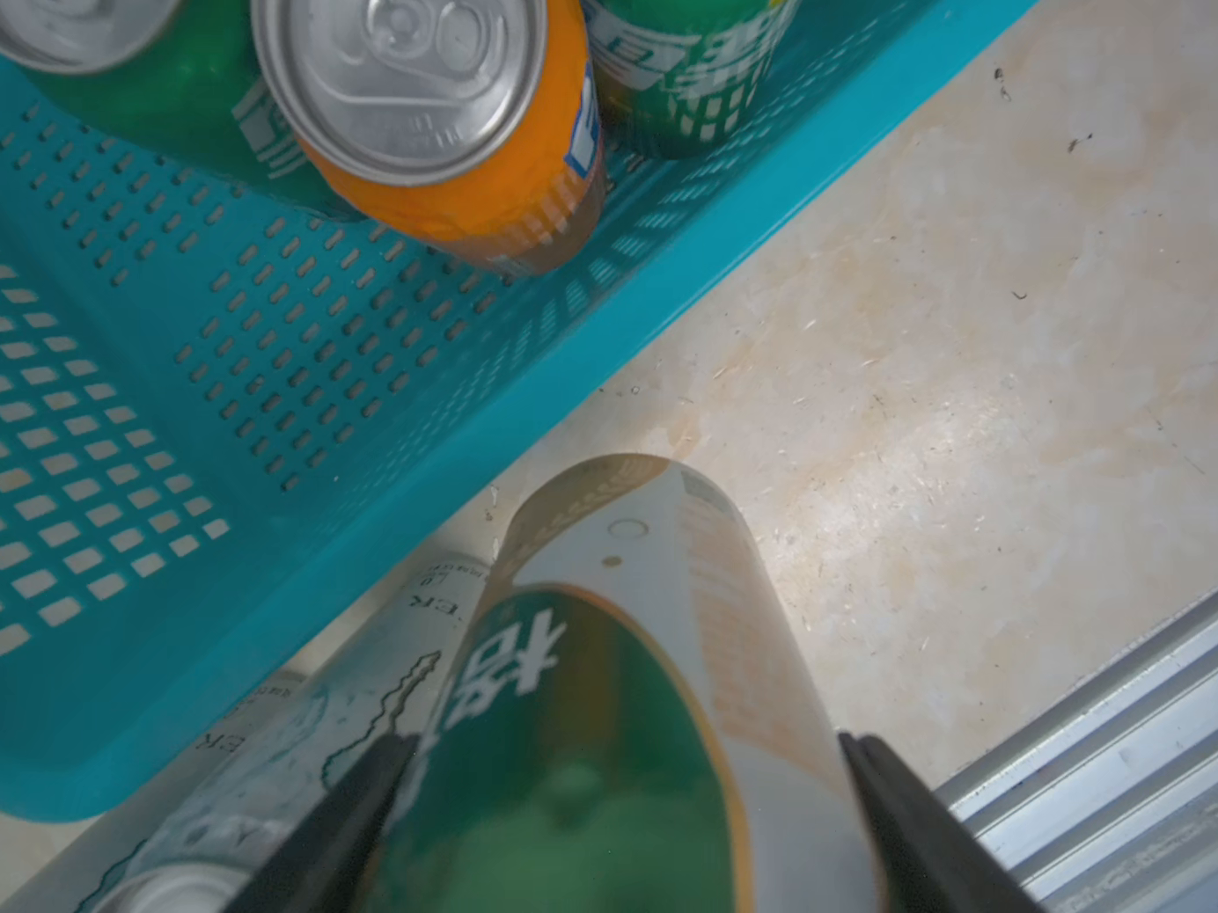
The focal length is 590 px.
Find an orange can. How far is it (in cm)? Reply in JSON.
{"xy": [422, 46], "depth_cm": 10.8}
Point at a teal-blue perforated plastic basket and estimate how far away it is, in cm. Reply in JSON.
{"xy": [123, 405], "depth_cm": 22.3}
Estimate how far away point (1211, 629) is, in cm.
23.7
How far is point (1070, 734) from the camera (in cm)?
24.4
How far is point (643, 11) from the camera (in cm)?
11.8
